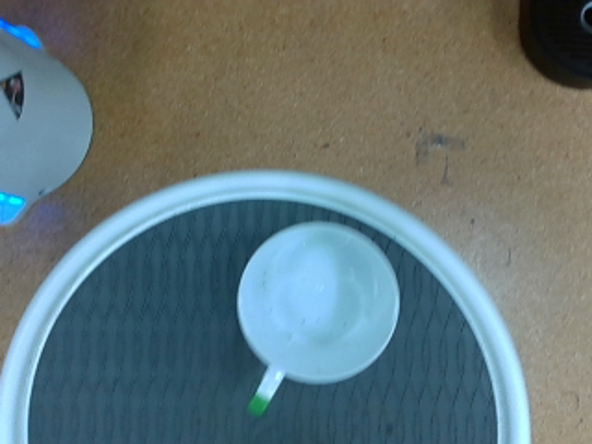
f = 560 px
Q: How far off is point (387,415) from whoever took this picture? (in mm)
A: 332mm
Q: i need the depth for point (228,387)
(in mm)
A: 334mm
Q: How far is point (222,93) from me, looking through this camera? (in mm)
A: 529mm
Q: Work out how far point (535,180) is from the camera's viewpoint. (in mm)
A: 519mm
